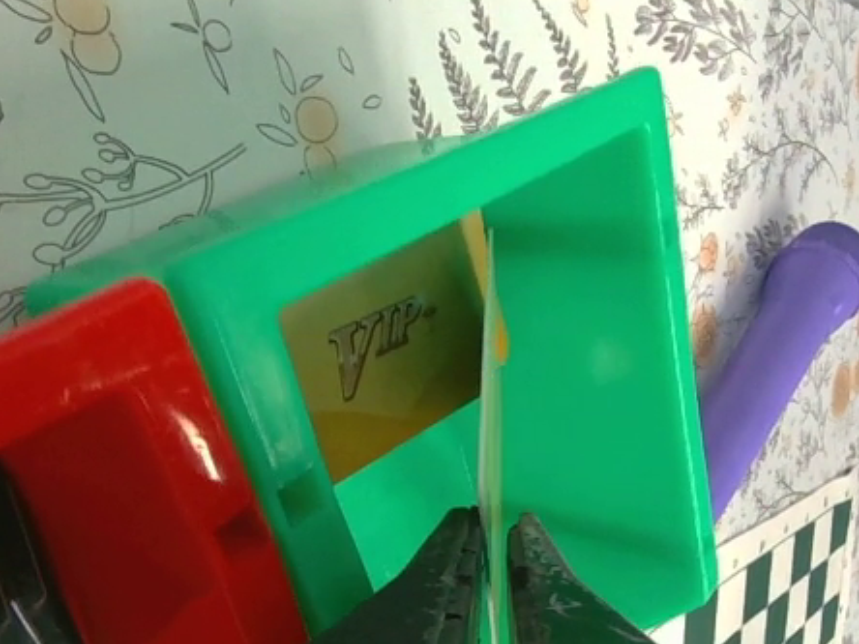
Q1. Which way should the end effector shift to line up with the tan credit card at (x=382, y=333), left or right?
A1. Left

Q2. Tell me the along-axis distance from the gripper's tips to the tan credit card at (x=382, y=333).
A2. 4.9 centimetres

